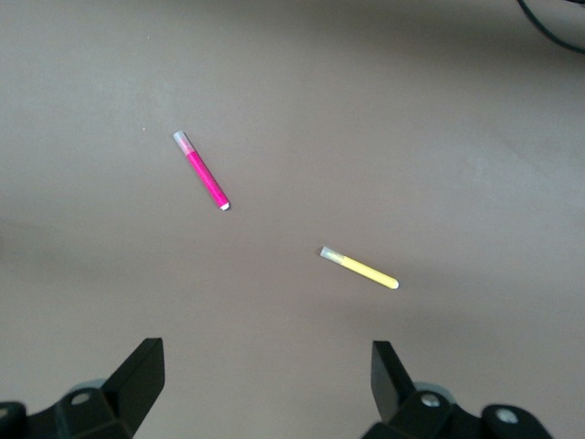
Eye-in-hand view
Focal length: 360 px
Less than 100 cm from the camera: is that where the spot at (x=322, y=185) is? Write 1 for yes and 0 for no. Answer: 1
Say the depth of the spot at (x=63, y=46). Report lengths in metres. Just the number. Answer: 0.514
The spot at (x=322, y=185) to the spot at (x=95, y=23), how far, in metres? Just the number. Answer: 0.408
